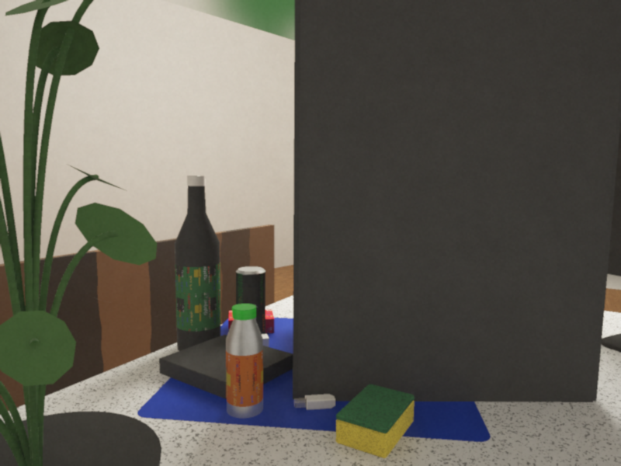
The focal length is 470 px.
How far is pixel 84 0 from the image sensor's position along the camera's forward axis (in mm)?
268

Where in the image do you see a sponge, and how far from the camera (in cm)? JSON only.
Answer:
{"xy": [375, 420], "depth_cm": 52.2}

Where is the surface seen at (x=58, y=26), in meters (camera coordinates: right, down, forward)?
(-0.142, -0.116, 0.267)

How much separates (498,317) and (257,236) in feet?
3.061

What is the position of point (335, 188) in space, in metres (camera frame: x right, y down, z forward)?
(0.032, -0.057, 0.607)

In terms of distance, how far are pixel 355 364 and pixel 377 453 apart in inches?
5.44

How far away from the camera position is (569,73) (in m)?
0.592

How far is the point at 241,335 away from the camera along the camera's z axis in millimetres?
584

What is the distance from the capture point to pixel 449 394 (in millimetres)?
641

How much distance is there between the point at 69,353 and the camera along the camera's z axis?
8.23 inches

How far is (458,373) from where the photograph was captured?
63.8cm

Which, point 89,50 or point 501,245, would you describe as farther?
point 501,245

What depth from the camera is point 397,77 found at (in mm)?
591

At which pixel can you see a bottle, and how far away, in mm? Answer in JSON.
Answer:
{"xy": [244, 363], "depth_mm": 585}

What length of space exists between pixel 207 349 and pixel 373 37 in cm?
52.2

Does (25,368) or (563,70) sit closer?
(25,368)

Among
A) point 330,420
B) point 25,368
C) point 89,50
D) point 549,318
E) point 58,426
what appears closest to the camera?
point 25,368

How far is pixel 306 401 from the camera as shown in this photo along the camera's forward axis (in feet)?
2.023

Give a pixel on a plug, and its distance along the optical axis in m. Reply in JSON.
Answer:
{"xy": [315, 401], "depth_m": 0.614}

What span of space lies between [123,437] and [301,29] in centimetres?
48.4
